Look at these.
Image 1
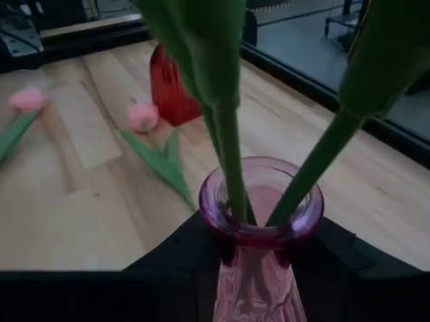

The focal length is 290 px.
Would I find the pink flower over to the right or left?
left
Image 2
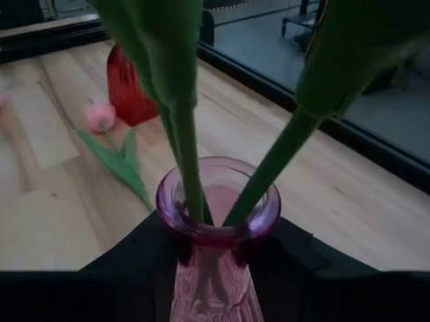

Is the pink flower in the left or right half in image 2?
left
